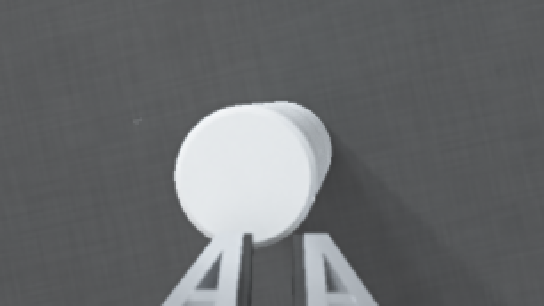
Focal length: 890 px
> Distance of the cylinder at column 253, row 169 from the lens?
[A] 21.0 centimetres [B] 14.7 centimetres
B
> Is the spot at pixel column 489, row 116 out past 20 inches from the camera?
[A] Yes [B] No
B
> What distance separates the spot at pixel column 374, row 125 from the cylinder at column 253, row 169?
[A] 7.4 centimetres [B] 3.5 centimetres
A
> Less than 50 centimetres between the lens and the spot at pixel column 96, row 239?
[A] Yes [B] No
A
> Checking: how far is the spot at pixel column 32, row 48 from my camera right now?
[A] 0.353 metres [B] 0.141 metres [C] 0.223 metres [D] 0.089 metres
C
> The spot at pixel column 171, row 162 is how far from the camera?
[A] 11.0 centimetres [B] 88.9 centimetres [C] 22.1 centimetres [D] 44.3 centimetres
C
